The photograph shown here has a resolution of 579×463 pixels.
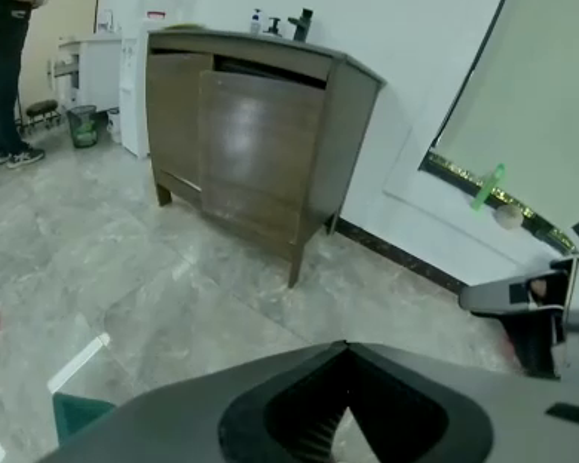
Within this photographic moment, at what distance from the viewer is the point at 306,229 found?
2.416 feet

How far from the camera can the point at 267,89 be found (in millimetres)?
506

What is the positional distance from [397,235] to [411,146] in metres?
0.44

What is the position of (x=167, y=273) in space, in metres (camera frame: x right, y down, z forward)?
(-0.463, 0.155, 0.826)

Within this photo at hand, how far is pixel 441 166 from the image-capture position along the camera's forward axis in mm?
910

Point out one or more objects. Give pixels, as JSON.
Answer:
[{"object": "green pan", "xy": [80, 413]}]

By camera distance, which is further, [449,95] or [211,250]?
[211,250]

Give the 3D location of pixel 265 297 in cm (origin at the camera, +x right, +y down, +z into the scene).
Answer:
(-9.4, 24.1, 82.1)

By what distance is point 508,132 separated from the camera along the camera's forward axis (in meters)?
0.64

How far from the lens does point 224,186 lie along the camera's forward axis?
72.8 cm

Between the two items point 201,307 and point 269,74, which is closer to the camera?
point 269,74

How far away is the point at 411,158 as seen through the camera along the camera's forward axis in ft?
2.65

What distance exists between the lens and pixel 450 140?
2.663 feet

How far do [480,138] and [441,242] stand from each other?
52.7 centimetres

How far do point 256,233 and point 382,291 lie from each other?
0.60 m

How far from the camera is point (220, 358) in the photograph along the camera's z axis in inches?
24.81

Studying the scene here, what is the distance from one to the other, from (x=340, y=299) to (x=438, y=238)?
547mm
